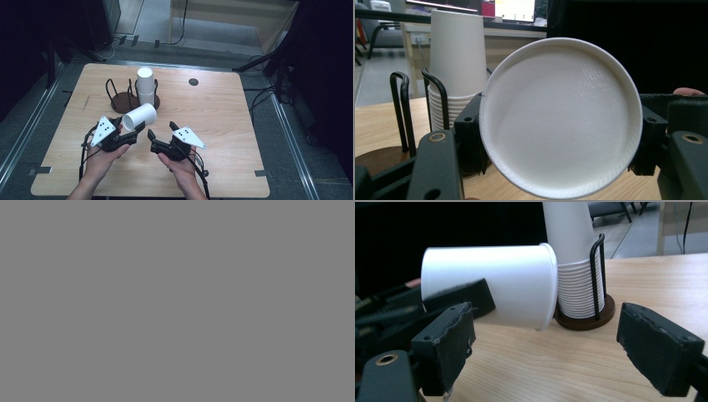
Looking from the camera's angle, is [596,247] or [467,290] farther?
[596,247]

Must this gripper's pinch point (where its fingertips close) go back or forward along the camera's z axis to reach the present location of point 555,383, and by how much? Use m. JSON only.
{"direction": "forward", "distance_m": 0.117}

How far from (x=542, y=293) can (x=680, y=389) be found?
8.8 centimetres

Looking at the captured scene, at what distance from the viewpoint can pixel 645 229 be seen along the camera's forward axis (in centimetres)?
237.1

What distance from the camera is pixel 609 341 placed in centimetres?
25.9

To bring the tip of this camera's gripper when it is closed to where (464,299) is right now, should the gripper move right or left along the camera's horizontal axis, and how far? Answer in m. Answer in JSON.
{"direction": "left", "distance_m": 0.050}

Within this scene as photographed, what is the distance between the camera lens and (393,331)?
9.9 cm

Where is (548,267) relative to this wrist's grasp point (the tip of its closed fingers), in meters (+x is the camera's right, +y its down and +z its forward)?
(0.004, -0.031, 0.018)

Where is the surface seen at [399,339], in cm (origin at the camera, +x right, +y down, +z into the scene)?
(-7.2, 2.1, 9.9)

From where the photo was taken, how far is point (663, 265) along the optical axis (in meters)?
0.380

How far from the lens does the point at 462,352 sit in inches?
3.15

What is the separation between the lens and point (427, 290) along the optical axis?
0.116 meters

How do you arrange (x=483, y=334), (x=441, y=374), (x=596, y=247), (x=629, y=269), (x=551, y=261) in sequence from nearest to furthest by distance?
1. (x=441, y=374)
2. (x=551, y=261)
3. (x=596, y=247)
4. (x=483, y=334)
5. (x=629, y=269)

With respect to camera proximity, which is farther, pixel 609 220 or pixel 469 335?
pixel 609 220

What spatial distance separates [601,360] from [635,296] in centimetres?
15.6

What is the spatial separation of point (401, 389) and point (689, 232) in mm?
1597

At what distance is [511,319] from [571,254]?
0.487 ft

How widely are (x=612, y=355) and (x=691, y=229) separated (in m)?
1.388

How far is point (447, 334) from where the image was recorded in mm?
67

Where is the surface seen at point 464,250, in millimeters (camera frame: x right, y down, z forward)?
(-48, -37, 130)

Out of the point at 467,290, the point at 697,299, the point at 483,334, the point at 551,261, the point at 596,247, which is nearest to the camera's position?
the point at 467,290

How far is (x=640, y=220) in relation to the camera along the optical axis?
106.54 inches

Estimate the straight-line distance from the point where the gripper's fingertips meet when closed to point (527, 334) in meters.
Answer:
0.221

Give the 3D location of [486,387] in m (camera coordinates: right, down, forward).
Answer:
(-0.062, 0.122, 0.256)

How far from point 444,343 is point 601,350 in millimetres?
233

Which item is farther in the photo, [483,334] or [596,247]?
[483,334]

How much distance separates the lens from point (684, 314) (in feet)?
0.849
